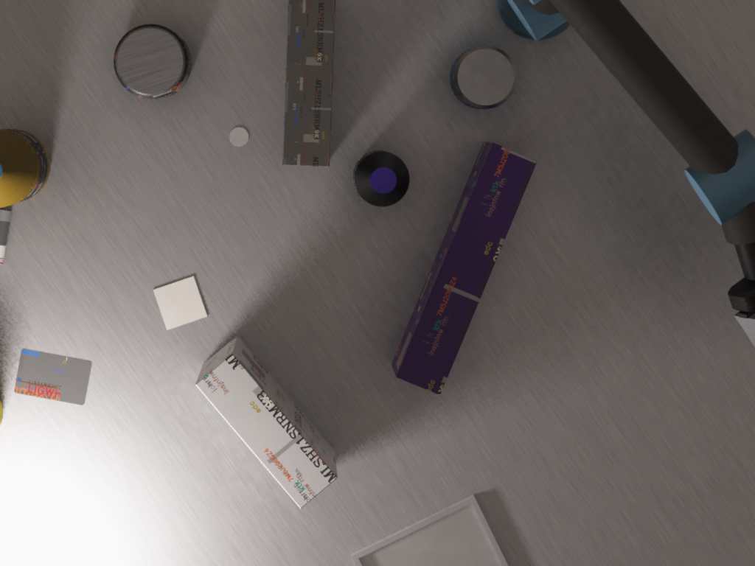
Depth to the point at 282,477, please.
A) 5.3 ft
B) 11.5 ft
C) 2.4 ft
B) 11.5 ft
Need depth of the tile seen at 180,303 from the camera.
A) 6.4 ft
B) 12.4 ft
B) 12.4 ft
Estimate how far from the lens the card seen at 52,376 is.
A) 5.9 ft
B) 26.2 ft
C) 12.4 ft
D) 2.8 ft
C) 12.4 ft
